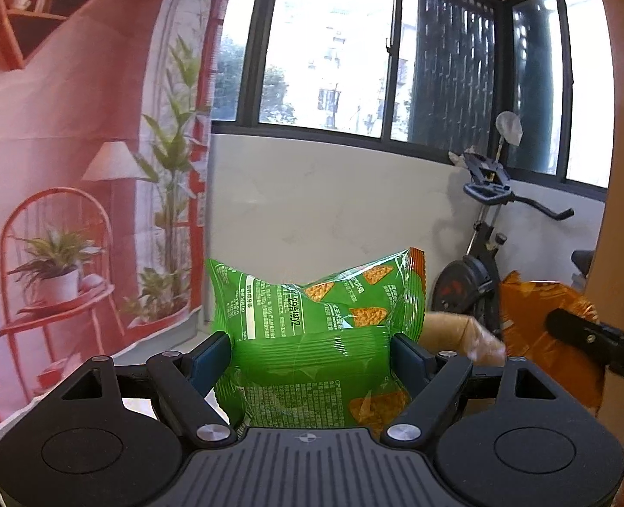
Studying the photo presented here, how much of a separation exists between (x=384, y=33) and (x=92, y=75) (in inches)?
58.99

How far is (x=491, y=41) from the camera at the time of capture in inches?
60.16

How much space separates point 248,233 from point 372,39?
127.2 cm

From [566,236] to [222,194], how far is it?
5.140ft

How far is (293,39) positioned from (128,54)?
99.1cm

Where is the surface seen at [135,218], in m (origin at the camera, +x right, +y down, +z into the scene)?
(-0.595, -0.120, 0.977)

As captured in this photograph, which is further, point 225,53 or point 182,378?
point 225,53

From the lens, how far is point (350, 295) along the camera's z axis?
0.139m

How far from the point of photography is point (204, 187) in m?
1.294

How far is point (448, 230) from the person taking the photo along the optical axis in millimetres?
1668

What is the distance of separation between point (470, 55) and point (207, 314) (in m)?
2.167

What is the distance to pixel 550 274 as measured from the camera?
1120 mm

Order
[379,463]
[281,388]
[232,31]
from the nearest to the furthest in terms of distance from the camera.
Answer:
[379,463], [281,388], [232,31]

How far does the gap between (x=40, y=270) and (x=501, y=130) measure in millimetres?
2126

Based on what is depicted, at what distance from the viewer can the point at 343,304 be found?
0.136 meters

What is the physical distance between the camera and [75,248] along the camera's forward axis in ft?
2.512

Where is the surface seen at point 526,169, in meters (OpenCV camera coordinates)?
(1.171, -0.462, 1.442)

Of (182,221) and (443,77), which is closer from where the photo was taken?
(182,221)

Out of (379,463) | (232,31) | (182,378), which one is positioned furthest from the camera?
(232,31)

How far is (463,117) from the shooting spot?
5.437ft

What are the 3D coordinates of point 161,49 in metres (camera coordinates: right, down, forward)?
(-0.514, -0.706, 0.868)

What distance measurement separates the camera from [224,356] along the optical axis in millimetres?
122
